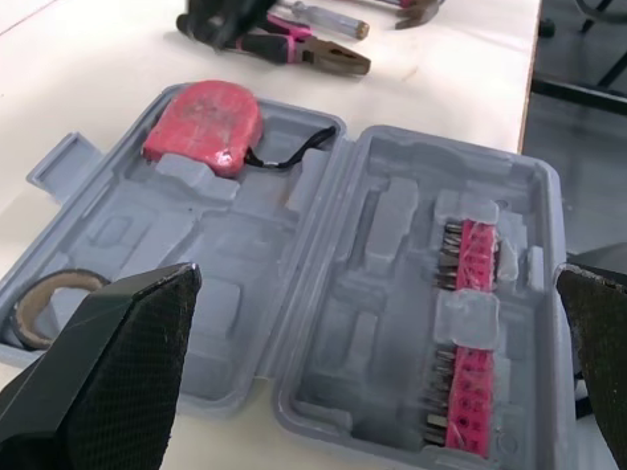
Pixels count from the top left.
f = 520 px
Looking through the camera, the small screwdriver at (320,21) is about 434 mm away.
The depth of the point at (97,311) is 72 mm.
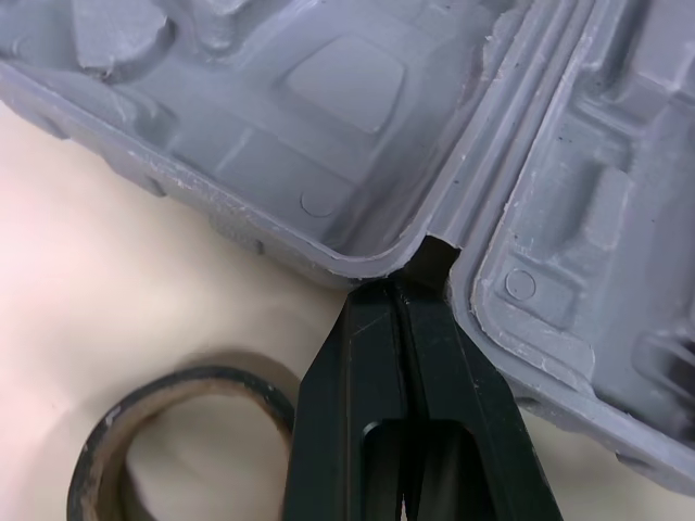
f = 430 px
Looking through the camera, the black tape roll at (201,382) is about 88 mm away.
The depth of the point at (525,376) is 79 mm.
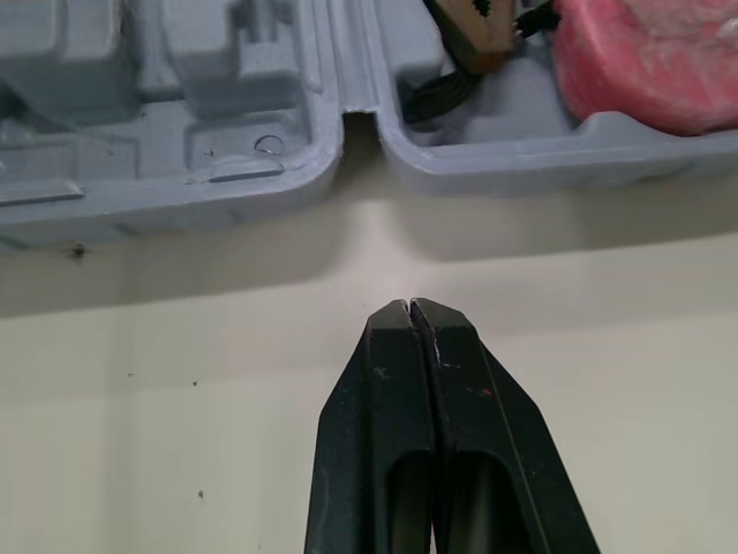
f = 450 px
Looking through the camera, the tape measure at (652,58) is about 106 mm away.
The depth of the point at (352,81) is 105 mm.
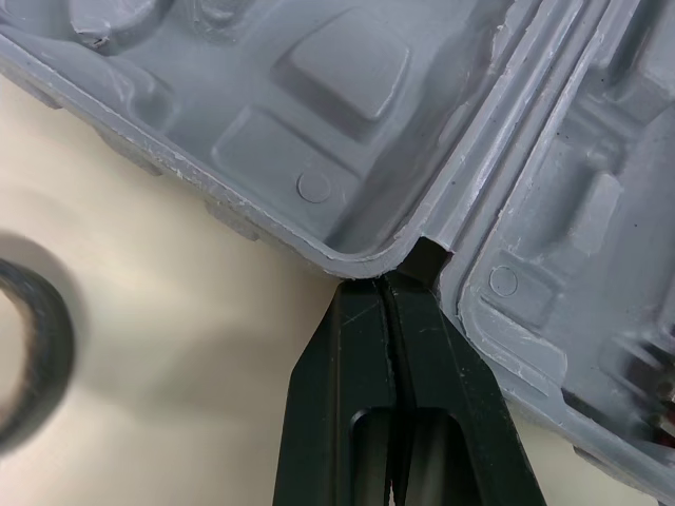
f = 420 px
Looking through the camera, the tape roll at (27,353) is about 84 mm away.
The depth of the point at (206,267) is 93 mm.
